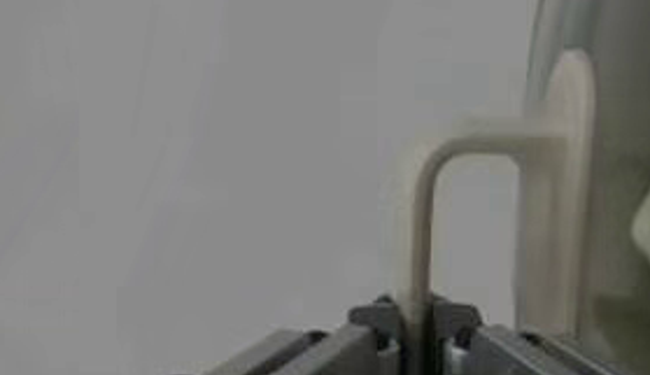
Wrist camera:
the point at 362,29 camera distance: 47.8 centimeters.
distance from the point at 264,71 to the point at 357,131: 7.1 centimeters.
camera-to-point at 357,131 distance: 49.9 centimeters.
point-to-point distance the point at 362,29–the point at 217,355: 24.4 centimeters.
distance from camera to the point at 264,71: 48.8 centimeters.
